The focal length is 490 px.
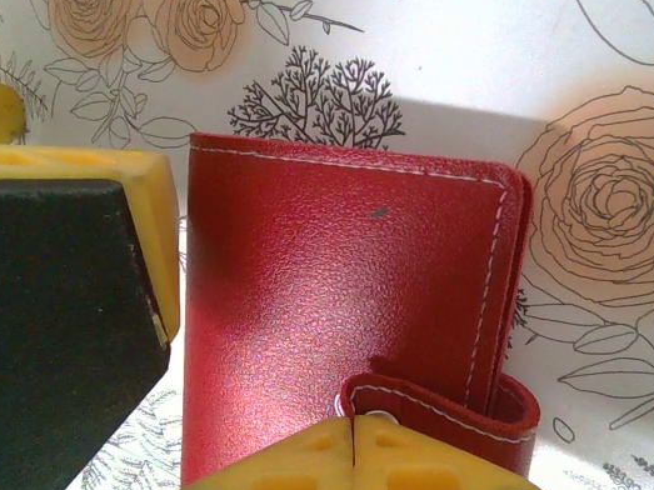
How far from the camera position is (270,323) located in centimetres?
10.5

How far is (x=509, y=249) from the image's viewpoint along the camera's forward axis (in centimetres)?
8.2

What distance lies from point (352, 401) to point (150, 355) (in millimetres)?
39

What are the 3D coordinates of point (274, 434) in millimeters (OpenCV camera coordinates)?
(-12, 43, 110)

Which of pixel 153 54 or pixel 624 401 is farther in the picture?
pixel 153 54

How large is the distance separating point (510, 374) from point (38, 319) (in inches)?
3.35

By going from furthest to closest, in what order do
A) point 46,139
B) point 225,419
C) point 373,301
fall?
point 46,139 > point 225,419 > point 373,301

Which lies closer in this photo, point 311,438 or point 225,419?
point 311,438

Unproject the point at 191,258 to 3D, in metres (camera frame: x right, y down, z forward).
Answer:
(-0.030, 0.003, 0.111)

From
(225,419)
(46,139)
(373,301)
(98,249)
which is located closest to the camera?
(98,249)

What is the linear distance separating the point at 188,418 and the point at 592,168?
4.26 inches

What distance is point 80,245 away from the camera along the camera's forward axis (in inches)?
2.67

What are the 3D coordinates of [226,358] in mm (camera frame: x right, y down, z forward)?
(-23, 26, 112)

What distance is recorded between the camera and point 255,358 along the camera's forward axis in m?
0.108

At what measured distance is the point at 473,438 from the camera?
0.086 metres

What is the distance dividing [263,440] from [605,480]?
0.238ft

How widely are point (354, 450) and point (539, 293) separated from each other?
0.048 m

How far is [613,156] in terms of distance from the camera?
85 mm

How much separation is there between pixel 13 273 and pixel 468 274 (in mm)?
68

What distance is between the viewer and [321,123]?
112 millimetres

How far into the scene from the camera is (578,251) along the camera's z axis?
3.54 inches

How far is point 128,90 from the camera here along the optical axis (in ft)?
0.457

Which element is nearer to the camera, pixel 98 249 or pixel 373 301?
pixel 98 249
